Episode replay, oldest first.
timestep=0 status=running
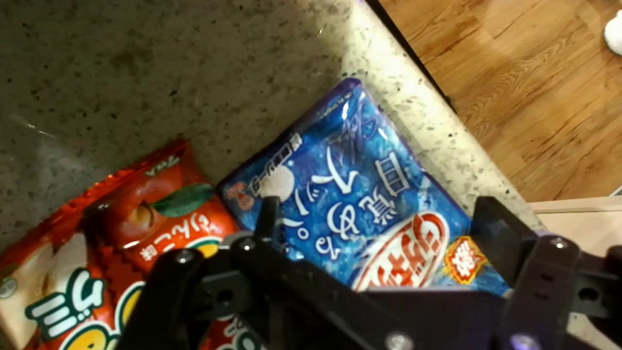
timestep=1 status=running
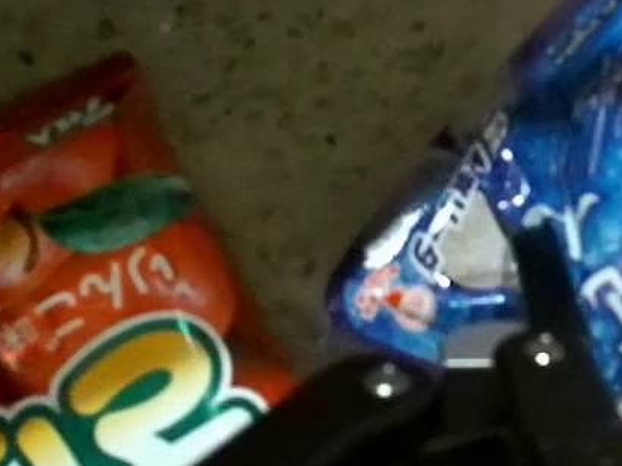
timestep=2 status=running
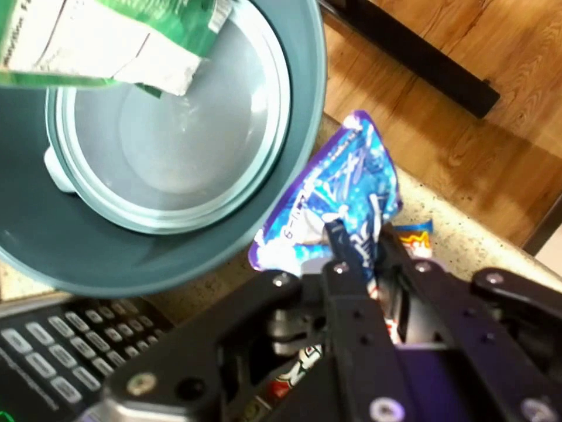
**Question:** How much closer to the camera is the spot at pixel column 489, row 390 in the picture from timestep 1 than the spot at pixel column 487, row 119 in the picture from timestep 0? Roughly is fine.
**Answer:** 95 centimeters

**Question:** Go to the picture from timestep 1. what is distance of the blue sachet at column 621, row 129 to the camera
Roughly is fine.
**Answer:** 16 centimeters

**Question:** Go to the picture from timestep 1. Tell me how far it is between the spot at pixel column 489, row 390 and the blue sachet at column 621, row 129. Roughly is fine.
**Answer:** 6 centimeters

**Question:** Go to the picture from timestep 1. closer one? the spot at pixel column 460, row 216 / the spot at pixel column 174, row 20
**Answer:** the spot at pixel column 460, row 216

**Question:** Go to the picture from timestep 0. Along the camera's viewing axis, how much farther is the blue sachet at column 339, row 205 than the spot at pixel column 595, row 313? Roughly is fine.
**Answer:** 5 centimeters

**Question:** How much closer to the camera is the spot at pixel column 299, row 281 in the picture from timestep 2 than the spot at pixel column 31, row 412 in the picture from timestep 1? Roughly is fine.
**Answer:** 6 centimeters

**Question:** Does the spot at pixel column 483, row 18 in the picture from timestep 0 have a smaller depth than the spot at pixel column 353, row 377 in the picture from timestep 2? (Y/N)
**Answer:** N

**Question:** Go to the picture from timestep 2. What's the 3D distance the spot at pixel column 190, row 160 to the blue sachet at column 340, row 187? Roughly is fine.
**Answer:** 25 centimeters

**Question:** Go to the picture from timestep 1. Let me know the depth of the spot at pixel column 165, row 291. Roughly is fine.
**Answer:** 18 centimeters

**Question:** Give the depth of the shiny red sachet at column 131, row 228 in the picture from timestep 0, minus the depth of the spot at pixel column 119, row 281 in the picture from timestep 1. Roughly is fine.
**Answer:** -3 centimeters

